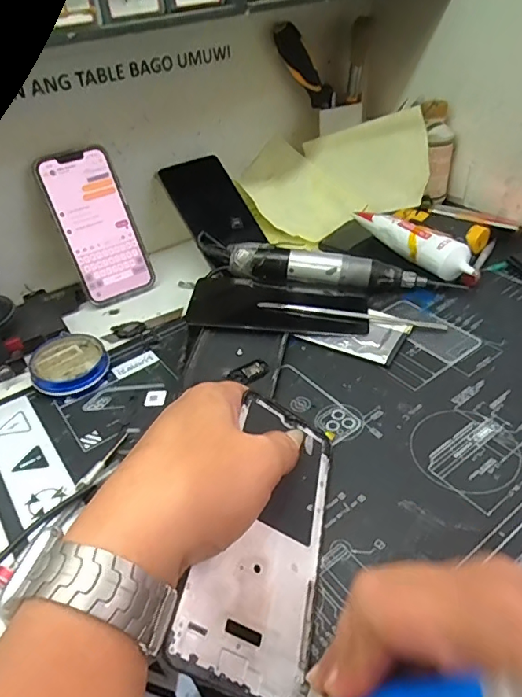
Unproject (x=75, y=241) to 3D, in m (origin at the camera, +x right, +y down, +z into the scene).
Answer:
(-0.186, -0.106, 0.493)

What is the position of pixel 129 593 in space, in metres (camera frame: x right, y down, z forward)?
(-0.052, 0.096, 0.193)

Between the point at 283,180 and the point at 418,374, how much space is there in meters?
0.34

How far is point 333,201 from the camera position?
0.61 meters

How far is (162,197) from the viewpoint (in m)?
0.56

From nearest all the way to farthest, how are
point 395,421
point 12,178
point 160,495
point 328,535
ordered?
1. point 160,495
2. point 328,535
3. point 395,421
4. point 12,178

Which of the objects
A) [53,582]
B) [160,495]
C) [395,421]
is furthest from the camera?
[395,421]

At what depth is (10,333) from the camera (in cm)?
43.8

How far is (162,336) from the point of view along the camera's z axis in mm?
465

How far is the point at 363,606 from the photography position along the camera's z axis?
18.7 cm

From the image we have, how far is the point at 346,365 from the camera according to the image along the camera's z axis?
0.42 m

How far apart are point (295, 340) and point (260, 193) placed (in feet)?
0.82

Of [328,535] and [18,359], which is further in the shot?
[18,359]

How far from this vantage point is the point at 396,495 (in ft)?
1.05

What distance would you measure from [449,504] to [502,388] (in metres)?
0.12

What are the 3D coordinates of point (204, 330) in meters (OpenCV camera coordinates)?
(-0.051, -0.016, 0.447)

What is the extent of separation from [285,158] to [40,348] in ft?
1.25

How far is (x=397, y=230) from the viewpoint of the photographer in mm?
513

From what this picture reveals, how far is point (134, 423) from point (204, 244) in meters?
0.22

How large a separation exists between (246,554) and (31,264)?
400 mm

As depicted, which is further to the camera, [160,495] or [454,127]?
[454,127]

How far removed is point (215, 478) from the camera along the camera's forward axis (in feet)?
0.75

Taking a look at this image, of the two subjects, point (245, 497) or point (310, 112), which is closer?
point (245, 497)
